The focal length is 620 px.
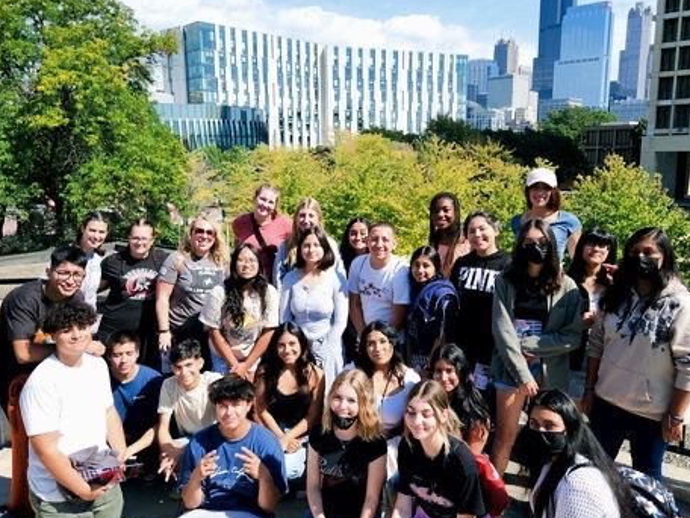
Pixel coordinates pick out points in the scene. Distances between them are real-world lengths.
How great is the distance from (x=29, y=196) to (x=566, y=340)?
2531 centimetres

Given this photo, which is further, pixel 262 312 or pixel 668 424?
pixel 262 312

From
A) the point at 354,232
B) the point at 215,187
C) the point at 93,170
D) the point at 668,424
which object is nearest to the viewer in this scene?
the point at 668,424

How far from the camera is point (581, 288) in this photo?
13.3ft

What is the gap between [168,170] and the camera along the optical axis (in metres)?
26.2

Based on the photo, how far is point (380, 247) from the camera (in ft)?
15.1

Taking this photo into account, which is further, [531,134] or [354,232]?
[531,134]

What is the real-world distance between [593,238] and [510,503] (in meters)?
1.87

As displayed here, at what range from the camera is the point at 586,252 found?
4070 millimetres

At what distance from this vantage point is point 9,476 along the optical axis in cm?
467

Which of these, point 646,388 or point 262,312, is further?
point 262,312

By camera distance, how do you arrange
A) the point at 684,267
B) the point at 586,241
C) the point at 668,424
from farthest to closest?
the point at 684,267
the point at 586,241
the point at 668,424

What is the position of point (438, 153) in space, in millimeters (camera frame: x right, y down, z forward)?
(5316, -5995, 35216)

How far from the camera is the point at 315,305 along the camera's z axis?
4626 mm

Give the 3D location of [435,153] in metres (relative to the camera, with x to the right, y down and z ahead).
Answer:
(5.09, -5.93, 34.84)

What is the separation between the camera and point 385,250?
15.2 ft

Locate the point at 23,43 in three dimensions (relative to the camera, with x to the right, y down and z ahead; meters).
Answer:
(-13.03, -8.74, 25.27)

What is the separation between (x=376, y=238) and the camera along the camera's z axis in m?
4.64

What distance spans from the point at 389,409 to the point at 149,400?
1748 millimetres

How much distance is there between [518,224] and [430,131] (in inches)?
2532

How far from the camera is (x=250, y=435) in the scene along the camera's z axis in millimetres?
3742

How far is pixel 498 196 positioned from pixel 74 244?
19.4 meters

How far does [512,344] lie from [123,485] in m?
2.95
